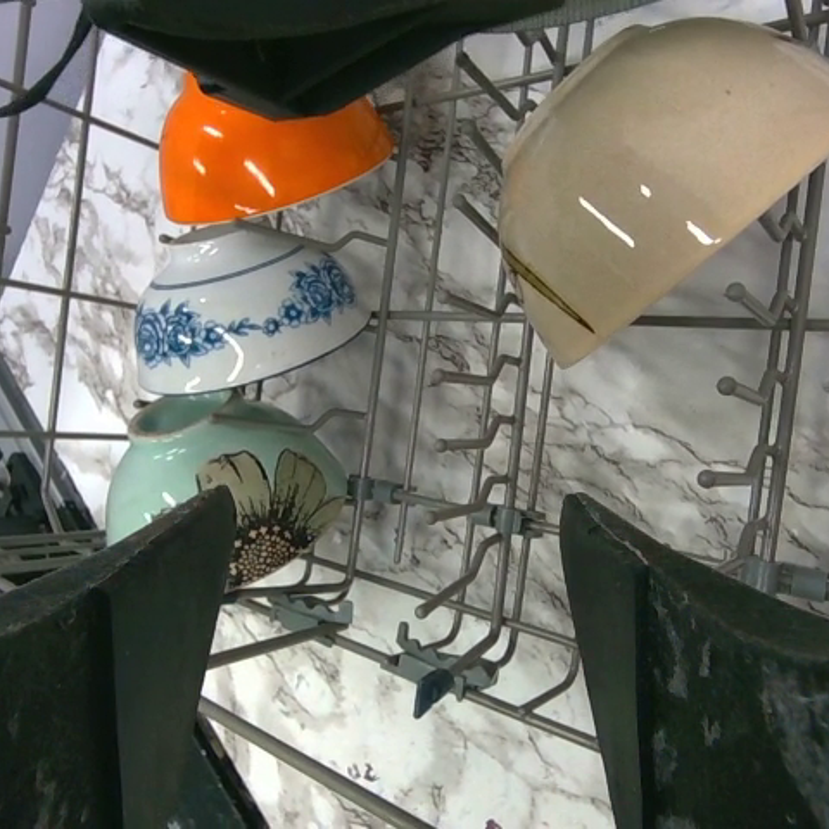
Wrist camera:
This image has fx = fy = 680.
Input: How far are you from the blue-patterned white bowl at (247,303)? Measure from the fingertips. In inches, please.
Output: 6.6 inches
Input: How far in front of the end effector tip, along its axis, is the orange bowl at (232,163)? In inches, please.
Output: 7.5 inches
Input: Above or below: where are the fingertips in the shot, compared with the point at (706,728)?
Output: Above
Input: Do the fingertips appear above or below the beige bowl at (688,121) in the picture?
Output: Below
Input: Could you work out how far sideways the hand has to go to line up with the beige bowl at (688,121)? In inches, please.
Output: 2.9 inches to the right
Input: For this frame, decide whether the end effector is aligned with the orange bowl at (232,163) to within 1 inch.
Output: No
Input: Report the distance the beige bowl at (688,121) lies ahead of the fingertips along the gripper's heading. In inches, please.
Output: 3.2 inches
